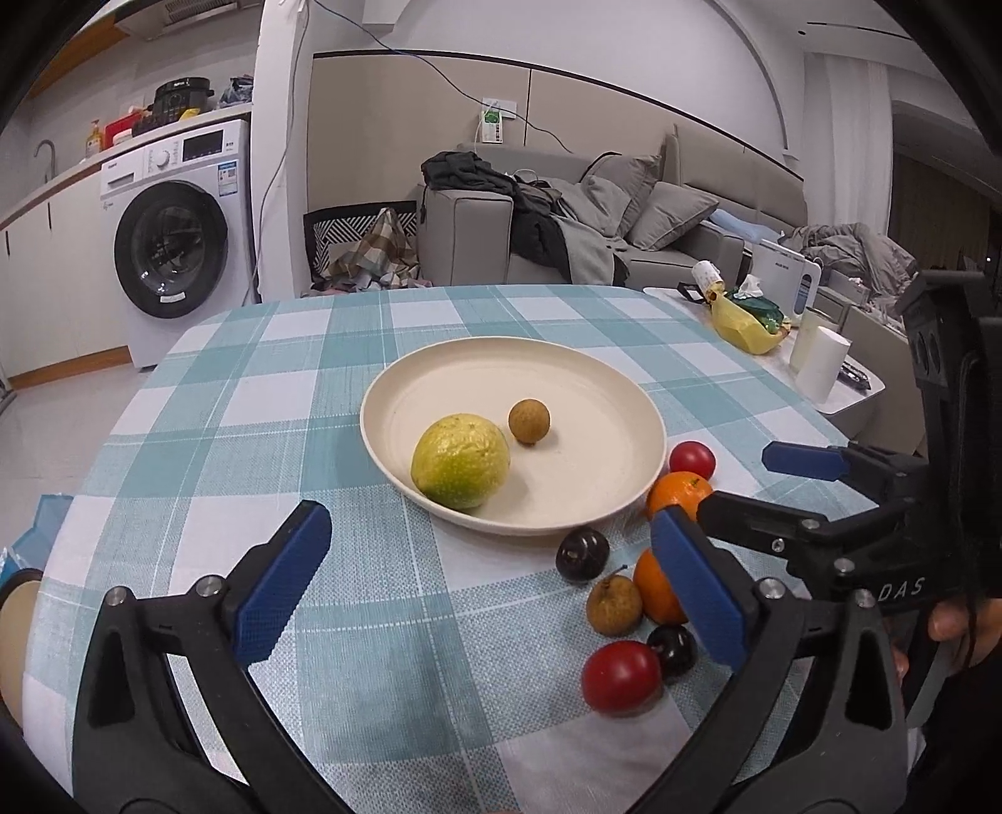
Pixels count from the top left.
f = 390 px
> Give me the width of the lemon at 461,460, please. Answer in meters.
0.047 metres.
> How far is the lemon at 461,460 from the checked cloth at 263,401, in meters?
0.195 metres.
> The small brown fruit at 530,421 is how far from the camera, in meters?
0.239 metres.
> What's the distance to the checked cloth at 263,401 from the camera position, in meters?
0.272 metres.
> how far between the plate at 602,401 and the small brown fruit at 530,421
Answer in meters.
0.082 metres.
